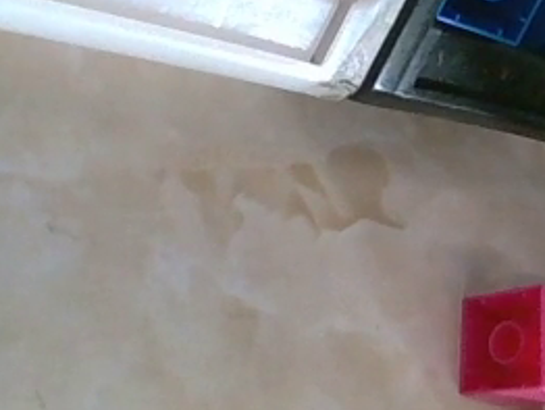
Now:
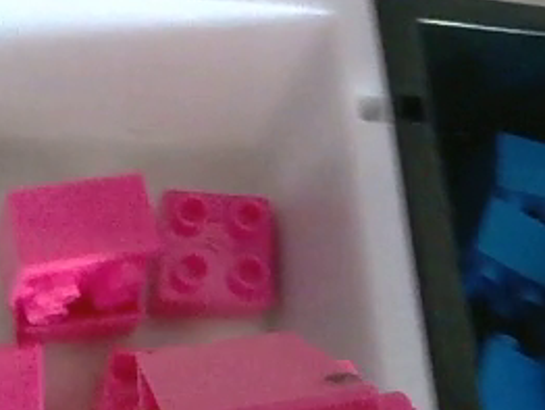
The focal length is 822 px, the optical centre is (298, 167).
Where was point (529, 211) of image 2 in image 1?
out of view
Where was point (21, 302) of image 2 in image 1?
out of view
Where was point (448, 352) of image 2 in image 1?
out of view
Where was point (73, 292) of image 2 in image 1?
out of view
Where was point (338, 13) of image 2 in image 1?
out of view
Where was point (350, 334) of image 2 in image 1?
out of view
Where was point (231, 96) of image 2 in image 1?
out of view
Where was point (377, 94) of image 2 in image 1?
out of view
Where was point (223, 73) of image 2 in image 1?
out of view
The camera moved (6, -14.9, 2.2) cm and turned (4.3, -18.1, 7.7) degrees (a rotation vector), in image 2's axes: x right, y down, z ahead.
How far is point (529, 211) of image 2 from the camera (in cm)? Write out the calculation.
Same point in image 1: out of view, so can't triangulate
Estimated depth ≈ 25.6 cm
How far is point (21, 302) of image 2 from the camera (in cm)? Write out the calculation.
Same point in image 1: out of view, so can't triangulate
Estimated depth ≈ 19.2 cm
